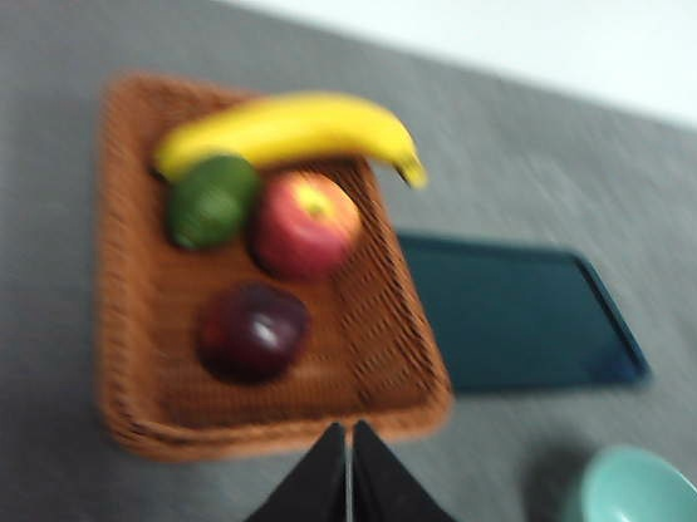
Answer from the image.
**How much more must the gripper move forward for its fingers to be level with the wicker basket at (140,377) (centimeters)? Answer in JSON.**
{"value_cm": 16.1}

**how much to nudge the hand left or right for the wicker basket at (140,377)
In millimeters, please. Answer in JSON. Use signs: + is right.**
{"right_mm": -111}

